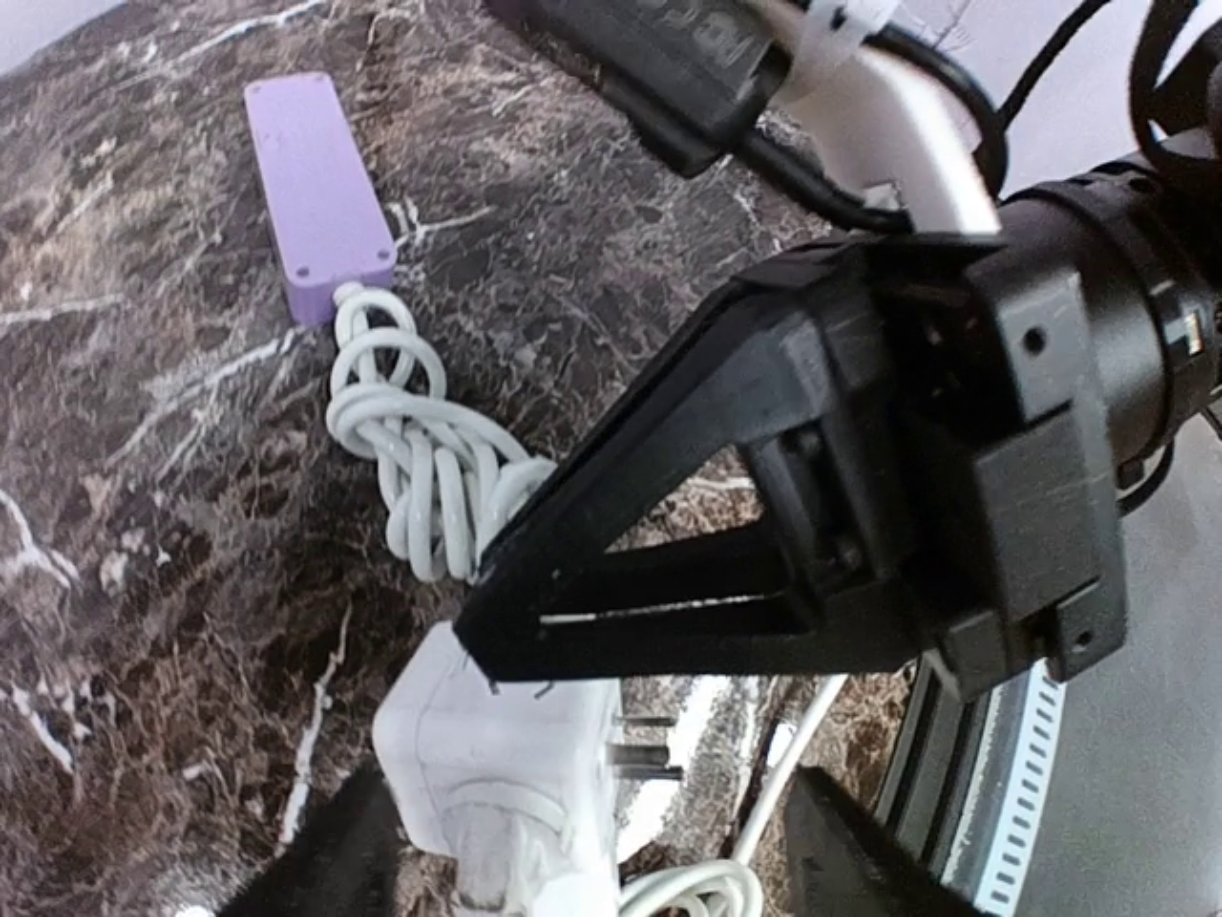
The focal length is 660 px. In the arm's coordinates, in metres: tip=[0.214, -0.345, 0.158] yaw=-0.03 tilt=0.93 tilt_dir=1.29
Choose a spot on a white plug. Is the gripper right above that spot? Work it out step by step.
White plug: at (499, 772)
Where the gripper would land: (532, 795)
Error right in the image: about -0.007 m
Error up in the image: about 0.006 m
Image right, in the arm's axes = (cos(yaw), sin(yaw)) = (cos(-0.03), sin(-0.03)) = (1.000, -0.030)
Image up, in the arm's axes = (-sin(yaw), cos(yaw)) = (0.030, 1.000)
Move = error right * image right + error up * image up = -0.007 * (1.000, -0.030) + 0.006 * (0.030, 1.000) = (-0.007, 0.006) m
Goal = tip + move = (0.214, -0.345) + (-0.007, 0.006) = (0.207, -0.339) m
Distance to move = sqrt((-0.007)^2 + 0.006^2) = 0.009 m
Lined up (within 0.02 m)? 0.009 < 0.02, so yes
